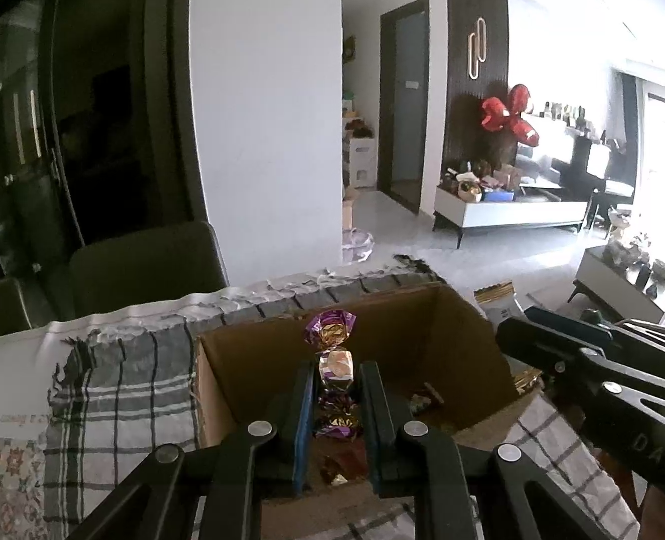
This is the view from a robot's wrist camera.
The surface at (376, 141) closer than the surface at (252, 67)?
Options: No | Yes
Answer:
No
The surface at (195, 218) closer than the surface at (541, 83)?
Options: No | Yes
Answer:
Yes
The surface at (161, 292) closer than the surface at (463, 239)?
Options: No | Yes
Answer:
Yes
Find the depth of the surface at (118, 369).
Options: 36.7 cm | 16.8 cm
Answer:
36.7 cm
